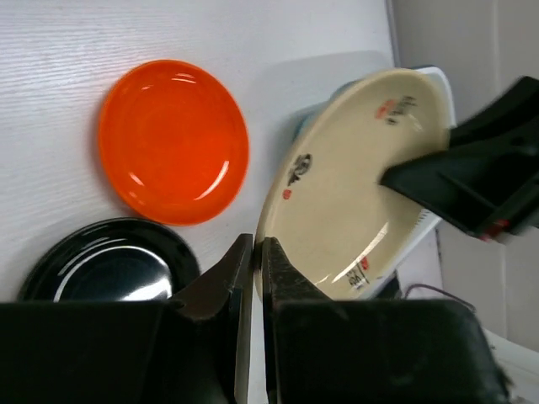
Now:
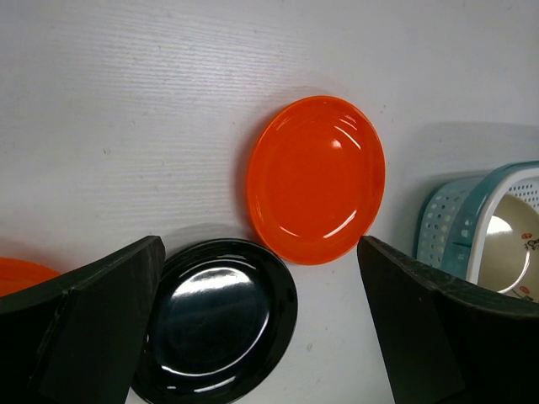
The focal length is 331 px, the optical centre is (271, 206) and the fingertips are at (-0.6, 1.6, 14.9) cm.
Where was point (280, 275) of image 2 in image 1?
[166, 239]
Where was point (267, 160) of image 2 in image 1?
[118, 136]
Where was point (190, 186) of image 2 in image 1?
[43, 181]
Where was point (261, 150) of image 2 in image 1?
[108, 128]
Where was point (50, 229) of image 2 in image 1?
out of view
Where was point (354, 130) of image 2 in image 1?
[198, 85]
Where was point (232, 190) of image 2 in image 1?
[94, 174]
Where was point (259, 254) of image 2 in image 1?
[140, 227]
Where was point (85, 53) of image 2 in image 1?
out of view
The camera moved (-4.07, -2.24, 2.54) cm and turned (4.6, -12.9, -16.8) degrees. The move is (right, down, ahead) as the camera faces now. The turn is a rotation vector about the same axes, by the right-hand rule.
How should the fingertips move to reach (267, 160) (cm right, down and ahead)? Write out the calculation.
Same point in image 1: (118, 136)
Lens distortion: small
With the camera's turn undone = (118, 136) rotated by (-4.6, 12.9, 16.8) degrees = (222, 139)
Disparity in x = 222 - 267 = -45 px
Pixels from centre = 222 - 271 = -49 px
Depth = (focal length × move right - pixels from centre × move ahead) / disparity = (331 × (-4.07) - (-49) × 2.54) / (-45) = (-1347.17 - (-124.46)) / (-45) = -1222.71 / (-45) = 27.2 cm
Right of the camera = (x - centre x) × depth / focal length = (267 - 271) × 27.2 / 331 = -0.3 cm
Down from the camera = (y - centre y) × depth / focal length = (160 - 206) × 27.2 / 331 = -3.8 cm
From the fingertips = (right, down, depth) - fingertips = (-0.3, -3.8, 27.2) - (-0.6, 1.6, 14.9) = (0.3, -5.4, 12.3) cm
Between the fingers? no
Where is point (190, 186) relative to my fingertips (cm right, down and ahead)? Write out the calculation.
Same point in image 1: (43, 181)
Lens distortion: small, but the shift is too small to rely on once the turn is undone
Depth ≈ 25.4 cm
Right of the camera = (x - centre x) × depth / focal length = (190 - 271) × 25.4 / 331 = -6.2 cm
Down from the camera = (y - centre y) × depth / focal length = (186 - 206) × 25.4 / 331 = -1.5 cm
From the fingertips = (right, down, depth) - fingertips = (-6.2, -1.5, 25.4) - (-0.6, 1.6, 14.9) = (-5.6, -3.1, 10.5) cm
Between the fingers? no
